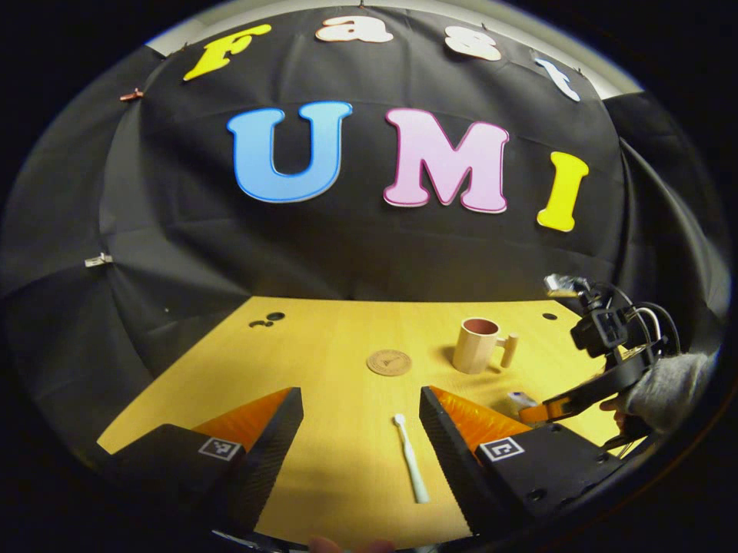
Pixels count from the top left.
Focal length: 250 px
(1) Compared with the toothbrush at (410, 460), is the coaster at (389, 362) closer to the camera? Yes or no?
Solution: No.
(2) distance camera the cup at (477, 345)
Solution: 39.2 centimeters.
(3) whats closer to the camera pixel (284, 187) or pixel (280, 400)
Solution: Pixel (280, 400).
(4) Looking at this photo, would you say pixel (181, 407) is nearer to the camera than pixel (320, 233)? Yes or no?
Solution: Yes.
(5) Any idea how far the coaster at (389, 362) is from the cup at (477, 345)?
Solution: 18.0 centimeters.
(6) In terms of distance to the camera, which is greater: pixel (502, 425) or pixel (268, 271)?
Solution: Pixel (268, 271).
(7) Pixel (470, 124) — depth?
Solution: 51.0 centimeters.
